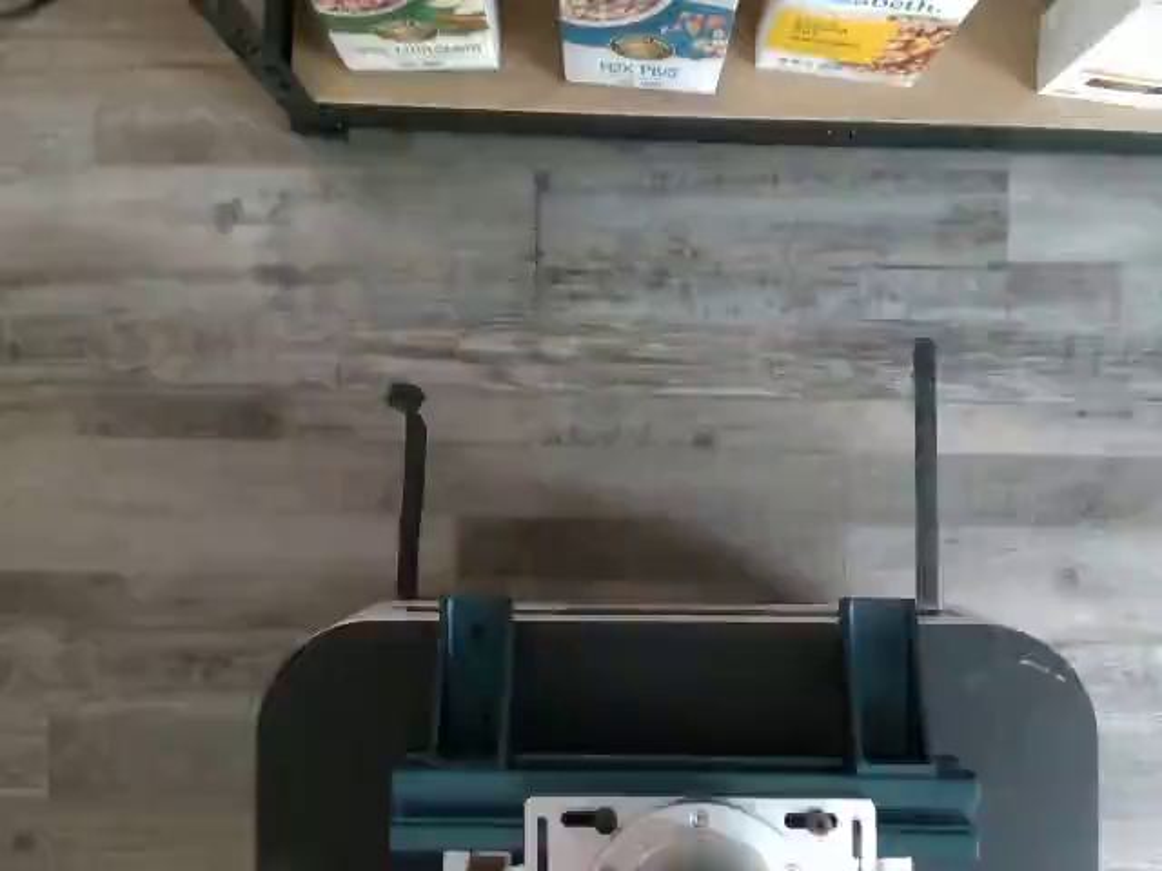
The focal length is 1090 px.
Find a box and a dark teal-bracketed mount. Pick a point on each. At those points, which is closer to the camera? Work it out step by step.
Box: at (647, 46), depth ≈ 82.5 cm
Dark teal-bracketed mount: at (679, 699), depth ≈ 66.4 cm
Depths: 66.4 < 82.5
Answer: dark teal-bracketed mount
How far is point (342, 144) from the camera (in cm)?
100.1
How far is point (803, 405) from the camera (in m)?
0.988
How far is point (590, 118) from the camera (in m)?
0.934
